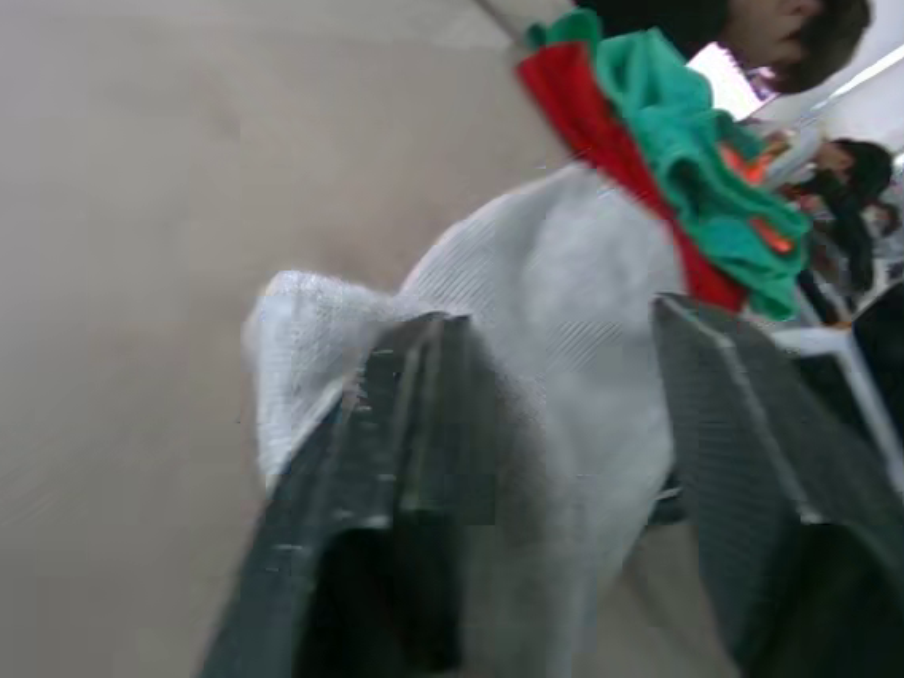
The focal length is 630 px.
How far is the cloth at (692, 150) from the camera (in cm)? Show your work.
Physical size ~ 23.9 cm
Endpoints: (580, 11), (795, 277)
Size in the image = sqrt((795 - 580)**2 + (277 - 11)**2) = 342 px
Depth = focal length * physical size / size in the image = 630 * 23.9 / 342 = 44.0 cm
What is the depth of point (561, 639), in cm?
9.3
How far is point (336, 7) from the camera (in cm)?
21.3
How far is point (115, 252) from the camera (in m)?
0.101
